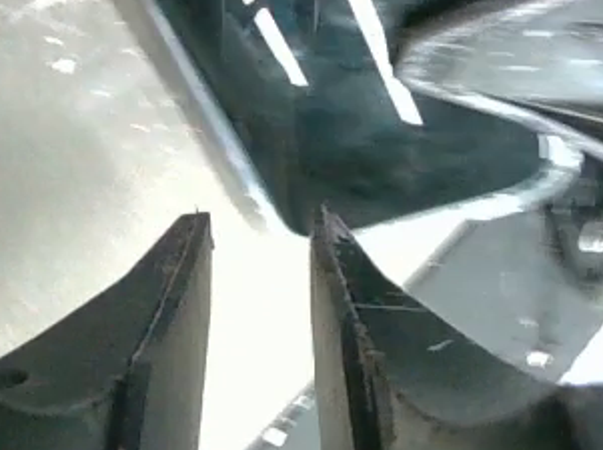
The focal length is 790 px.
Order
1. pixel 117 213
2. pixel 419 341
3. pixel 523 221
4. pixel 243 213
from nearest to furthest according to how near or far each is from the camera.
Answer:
pixel 419 341 → pixel 117 213 → pixel 243 213 → pixel 523 221

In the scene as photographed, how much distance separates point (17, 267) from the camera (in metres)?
0.170

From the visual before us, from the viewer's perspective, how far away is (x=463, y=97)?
0.545 ft

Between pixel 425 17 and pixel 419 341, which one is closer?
pixel 419 341

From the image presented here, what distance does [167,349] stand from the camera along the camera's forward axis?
0.306 feet

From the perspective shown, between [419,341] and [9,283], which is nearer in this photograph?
[419,341]

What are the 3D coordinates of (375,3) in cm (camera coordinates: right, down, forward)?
(1.5, -4.6, 15.9)

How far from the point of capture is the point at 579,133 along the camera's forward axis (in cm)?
16.7

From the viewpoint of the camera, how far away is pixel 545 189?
0.192 m

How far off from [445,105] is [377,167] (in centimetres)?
2.4

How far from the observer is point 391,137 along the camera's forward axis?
0.605ft

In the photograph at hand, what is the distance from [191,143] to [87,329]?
0.103 m

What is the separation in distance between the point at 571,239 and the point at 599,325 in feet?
0.223

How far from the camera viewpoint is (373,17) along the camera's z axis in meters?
0.162

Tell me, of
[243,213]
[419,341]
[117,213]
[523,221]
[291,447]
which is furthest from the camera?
[523,221]

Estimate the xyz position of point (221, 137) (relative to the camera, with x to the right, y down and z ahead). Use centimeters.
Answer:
(-2.0, -2.2, 19.3)

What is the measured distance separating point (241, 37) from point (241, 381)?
10.6 centimetres

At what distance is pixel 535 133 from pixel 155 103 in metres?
0.087

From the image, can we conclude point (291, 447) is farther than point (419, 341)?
Yes

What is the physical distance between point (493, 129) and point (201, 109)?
0.069m

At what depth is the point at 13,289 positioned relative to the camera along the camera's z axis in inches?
6.75

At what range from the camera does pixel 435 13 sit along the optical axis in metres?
0.160

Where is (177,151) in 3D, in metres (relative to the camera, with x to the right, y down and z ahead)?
(-0.030, -0.018, 0.186)
